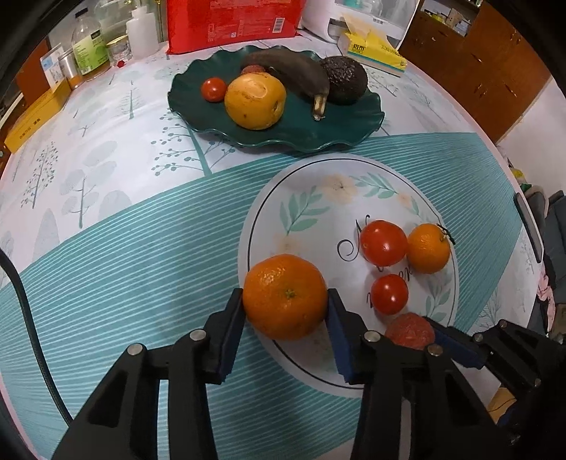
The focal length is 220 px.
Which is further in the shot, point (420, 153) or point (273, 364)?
point (420, 153)

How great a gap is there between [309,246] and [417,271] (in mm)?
91

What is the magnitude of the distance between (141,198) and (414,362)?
200 millimetres

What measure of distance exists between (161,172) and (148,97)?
0.151 metres

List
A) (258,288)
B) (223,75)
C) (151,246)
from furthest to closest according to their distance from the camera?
(223,75) → (151,246) → (258,288)

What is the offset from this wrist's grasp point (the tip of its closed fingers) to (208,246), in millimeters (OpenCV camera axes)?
(-49, -30, 10)

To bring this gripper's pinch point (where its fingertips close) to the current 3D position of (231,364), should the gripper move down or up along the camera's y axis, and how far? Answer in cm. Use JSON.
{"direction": "down", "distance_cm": 1.7}

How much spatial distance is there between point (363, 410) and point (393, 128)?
28.9cm

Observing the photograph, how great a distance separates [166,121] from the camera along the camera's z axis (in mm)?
180

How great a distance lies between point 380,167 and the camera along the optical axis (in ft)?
0.629

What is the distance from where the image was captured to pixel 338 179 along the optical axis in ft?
0.581

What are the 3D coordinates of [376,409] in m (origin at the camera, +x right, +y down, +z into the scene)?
(0.027, 0.048, 0.043)

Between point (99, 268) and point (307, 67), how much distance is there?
0.843 ft

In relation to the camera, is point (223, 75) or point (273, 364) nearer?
point (273, 364)

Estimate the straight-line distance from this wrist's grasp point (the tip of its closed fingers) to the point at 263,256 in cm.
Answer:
3.0

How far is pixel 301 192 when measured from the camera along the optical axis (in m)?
0.166

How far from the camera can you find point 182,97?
0.169 metres

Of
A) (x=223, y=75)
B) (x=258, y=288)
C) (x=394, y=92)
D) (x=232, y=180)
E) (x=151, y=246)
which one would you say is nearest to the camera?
(x=258, y=288)

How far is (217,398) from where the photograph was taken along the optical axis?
0.105m

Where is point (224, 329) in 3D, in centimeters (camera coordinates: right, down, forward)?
(-2.4, 3.7, 8.2)

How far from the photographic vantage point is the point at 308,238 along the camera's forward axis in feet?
0.502

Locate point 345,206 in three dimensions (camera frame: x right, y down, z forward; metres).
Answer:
(0.051, -0.027, 0.168)

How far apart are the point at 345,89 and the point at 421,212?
15.1cm

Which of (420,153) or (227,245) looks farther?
(420,153)

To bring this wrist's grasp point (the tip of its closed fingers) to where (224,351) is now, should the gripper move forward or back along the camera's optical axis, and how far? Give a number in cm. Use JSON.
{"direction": "back", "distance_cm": 5.7}

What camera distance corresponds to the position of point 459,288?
156mm

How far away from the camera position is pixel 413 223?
6.83 inches
